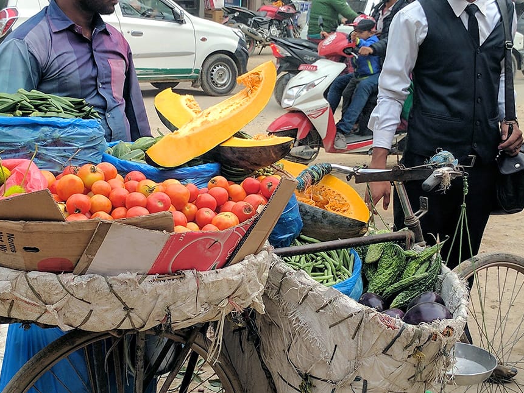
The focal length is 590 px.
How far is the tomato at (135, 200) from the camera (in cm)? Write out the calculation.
Endpoints: (125, 200), (146, 200)
Actual size ≈ 6.5 cm
Size in the image = 146 - 125 = 21 px
Depth = focal length × actual size / size in the image = 590 × 6.5 / 21 = 182.6 cm
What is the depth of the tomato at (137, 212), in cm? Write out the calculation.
Endpoints: (126, 215), (149, 212)
Actual size ≈ 6.9 cm
Size in the image = √((149 - 126)² + (215 - 212)²) = 23 px
Depth = focal length × actual size / size in the image = 590 × 6.9 / 23 = 177.0 cm
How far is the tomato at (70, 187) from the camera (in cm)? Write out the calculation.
Endpoints: (56, 192), (82, 181)
Actual size ≈ 8.8 cm
Size in the image = √((82 - 56)² + (192 - 181)²) = 28 px
Depth = focal length × actual size / size in the image = 590 × 8.8 / 28 = 185.4 cm
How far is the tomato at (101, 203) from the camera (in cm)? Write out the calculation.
Endpoints: (90, 204), (111, 204)
Actual size ≈ 6.4 cm
Size in the image = 111 - 90 = 21 px
Depth = focal length × actual size / size in the image = 590 × 6.4 / 21 = 179.8 cm
